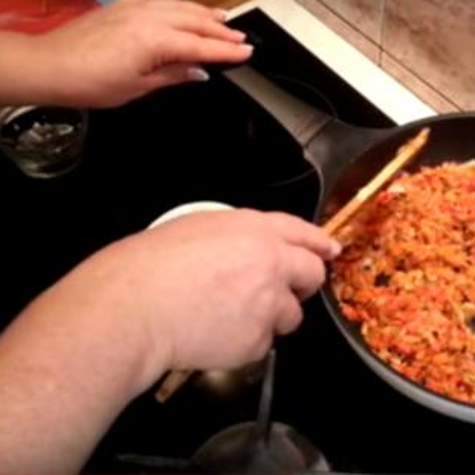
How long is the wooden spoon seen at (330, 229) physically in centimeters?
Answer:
27.2 cm
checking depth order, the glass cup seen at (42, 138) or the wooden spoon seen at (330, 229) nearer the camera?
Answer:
the wooden spoon
